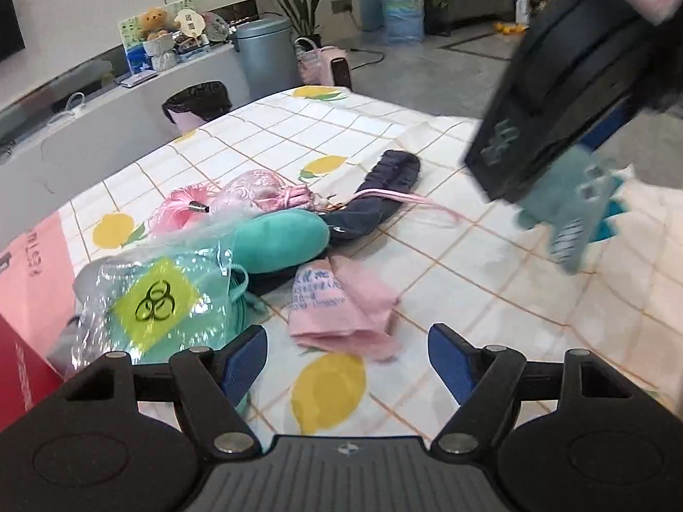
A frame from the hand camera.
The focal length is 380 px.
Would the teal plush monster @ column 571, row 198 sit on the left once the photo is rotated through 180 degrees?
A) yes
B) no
A
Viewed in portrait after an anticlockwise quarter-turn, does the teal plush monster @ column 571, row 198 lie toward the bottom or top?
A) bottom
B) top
B
